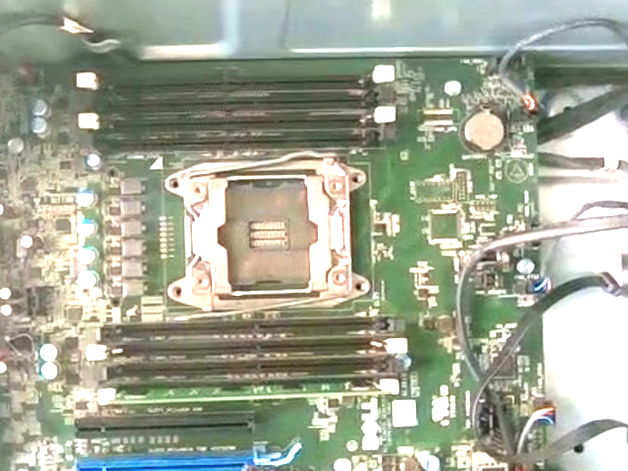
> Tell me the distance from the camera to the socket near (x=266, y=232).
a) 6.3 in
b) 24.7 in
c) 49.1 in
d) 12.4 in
d)
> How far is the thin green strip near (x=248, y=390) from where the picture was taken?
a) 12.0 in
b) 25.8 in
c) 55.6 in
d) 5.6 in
a)
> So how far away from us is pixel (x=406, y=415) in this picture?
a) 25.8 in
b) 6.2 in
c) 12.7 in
c)
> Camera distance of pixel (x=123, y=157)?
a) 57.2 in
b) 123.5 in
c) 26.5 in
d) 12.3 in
d)
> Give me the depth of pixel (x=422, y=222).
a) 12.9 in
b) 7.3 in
a)
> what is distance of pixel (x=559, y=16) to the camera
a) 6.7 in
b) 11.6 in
b)
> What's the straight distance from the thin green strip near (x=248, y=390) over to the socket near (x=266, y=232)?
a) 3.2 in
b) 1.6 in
a)
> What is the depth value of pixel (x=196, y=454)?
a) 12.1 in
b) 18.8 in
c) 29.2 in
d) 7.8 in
a)
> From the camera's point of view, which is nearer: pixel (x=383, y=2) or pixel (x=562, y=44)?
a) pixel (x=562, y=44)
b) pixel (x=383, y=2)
b)
